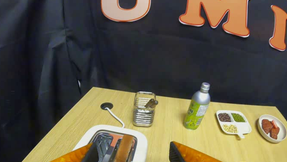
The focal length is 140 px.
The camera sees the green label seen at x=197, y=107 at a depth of 429 mm.
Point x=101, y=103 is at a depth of 589 mm.
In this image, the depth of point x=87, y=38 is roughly 787 mm.
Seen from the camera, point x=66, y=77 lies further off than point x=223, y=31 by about 244 mm.
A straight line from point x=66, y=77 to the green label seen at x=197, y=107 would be 769 mm long.
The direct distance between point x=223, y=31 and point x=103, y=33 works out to 638 mm.
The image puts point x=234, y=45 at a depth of 569 mm.
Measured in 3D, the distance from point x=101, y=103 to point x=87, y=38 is 492 mm.
